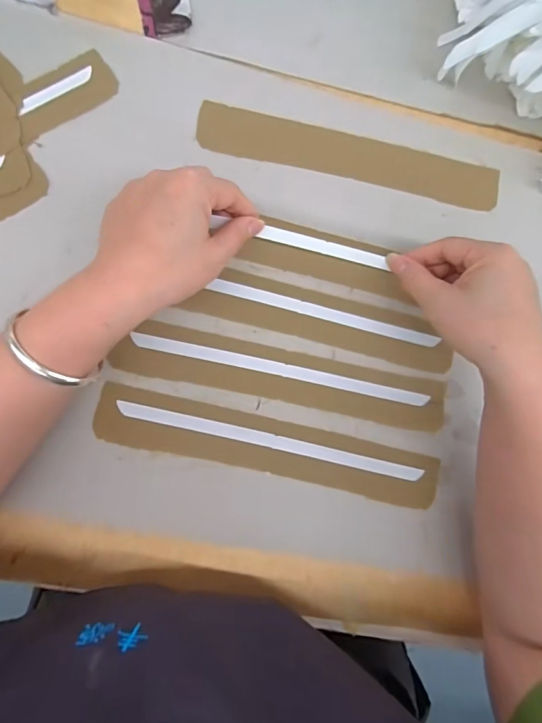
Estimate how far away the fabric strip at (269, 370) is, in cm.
33.5
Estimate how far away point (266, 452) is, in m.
0.324
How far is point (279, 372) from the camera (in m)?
0.332
